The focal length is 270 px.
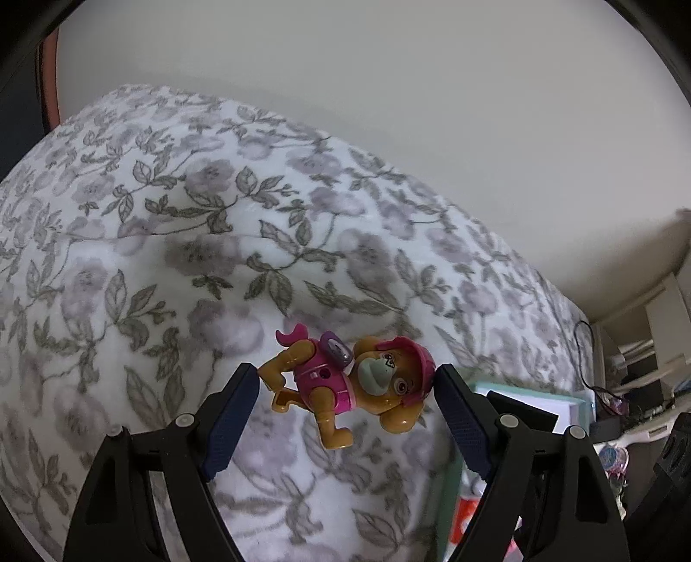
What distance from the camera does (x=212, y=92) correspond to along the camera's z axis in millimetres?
337

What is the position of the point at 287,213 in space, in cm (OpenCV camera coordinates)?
(-5.9, -8.7, 26.1)

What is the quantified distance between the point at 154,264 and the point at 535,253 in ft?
1.86

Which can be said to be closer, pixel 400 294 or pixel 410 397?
pixel 410 397

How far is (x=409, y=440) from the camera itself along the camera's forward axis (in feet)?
0.66

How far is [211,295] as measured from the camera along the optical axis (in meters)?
0.20

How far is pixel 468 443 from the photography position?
0.243 ft

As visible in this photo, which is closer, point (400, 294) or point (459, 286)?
point (400, 294)

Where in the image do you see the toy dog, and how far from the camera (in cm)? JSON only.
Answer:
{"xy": [354, 381], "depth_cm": 10.4}

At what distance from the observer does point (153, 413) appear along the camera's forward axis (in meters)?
0.14

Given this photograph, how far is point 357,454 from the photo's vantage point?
18.4cm

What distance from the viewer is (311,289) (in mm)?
232

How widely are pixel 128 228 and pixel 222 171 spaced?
0.13 m

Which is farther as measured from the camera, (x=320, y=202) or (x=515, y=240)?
(x=515, y=240)

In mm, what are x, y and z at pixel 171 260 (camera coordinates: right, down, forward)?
(-152, -32, 196)

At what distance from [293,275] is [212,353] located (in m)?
0.10

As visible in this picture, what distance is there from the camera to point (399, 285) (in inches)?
10.47

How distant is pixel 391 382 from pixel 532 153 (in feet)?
1.32

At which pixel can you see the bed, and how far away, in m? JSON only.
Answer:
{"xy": [173, 259], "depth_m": 0.197}
